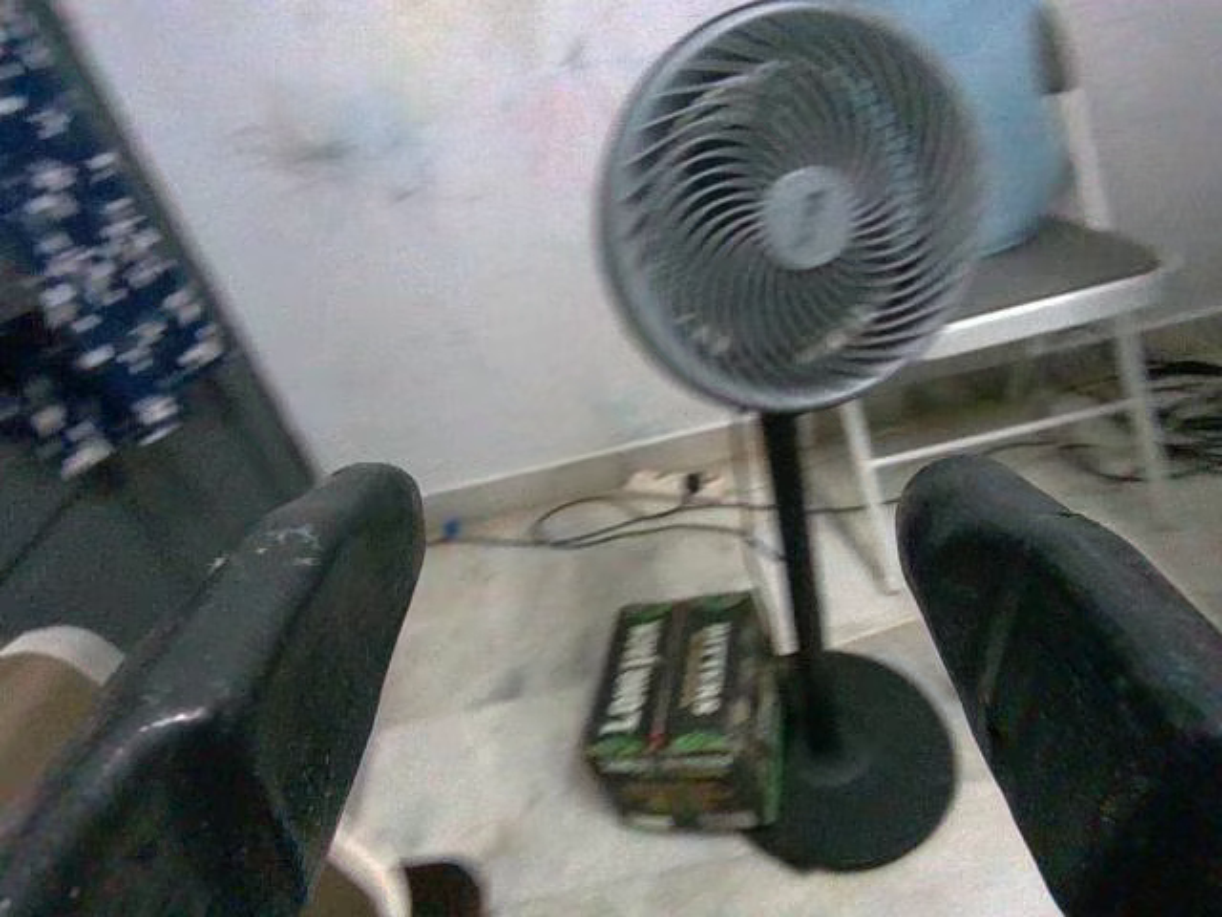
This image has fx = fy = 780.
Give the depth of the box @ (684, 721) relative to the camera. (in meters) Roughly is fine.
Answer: 0.83
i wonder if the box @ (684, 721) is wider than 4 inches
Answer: yes
